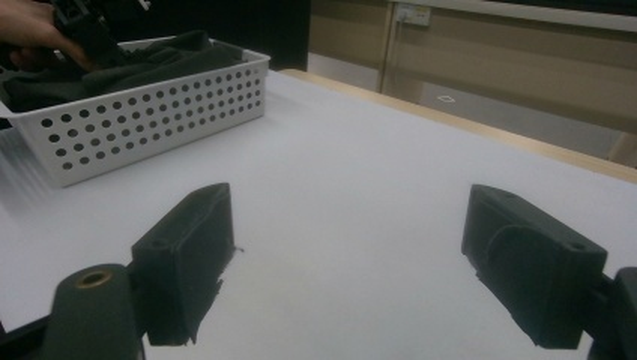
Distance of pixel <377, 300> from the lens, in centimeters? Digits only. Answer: 23.3
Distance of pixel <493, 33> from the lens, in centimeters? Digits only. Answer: 131.1
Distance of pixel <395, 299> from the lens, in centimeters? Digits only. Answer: 23.6
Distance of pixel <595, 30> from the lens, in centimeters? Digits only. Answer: 117.9
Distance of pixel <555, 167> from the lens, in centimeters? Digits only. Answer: 39.7
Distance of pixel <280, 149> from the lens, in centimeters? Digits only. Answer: 40.0
